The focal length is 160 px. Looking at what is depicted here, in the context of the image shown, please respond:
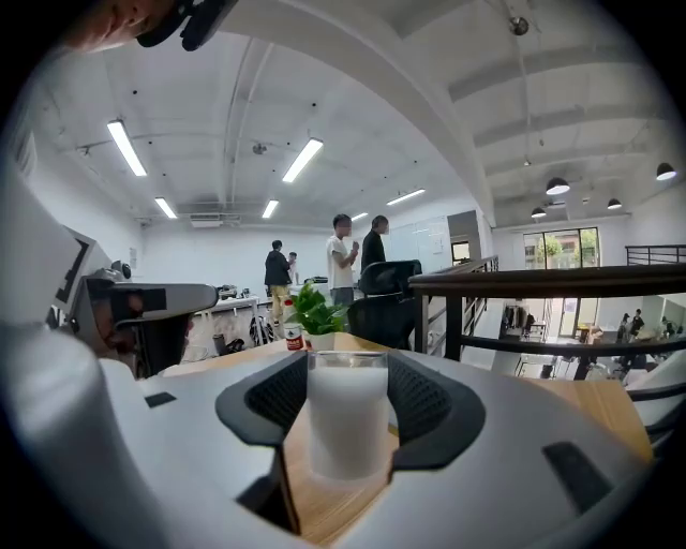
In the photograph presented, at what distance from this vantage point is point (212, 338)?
2.02 metres

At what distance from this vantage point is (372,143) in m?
2.97

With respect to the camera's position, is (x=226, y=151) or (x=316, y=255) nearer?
(x=226, y=151)

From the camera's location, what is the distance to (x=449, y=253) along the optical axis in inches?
177.84

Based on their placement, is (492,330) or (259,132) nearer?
(492,330)

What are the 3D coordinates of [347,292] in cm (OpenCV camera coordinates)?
(2.5, 21.7, 187.4)

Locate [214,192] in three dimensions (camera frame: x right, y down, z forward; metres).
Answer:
(-3.544, -2.201, 3.430)

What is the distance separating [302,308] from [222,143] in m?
3.42

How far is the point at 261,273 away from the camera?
212.61 inches

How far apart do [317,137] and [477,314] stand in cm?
399.2

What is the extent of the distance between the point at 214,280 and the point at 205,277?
1.124 feet

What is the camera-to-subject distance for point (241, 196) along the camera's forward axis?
13.959 ft

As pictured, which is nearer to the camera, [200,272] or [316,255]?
[200,272]

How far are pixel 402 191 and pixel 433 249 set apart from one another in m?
2.44

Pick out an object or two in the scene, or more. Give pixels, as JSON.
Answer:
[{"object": "white cup", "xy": [348, 424]}]

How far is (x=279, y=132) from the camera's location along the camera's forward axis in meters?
2.30

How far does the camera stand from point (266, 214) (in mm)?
4234

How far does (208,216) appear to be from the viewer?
406.6cm
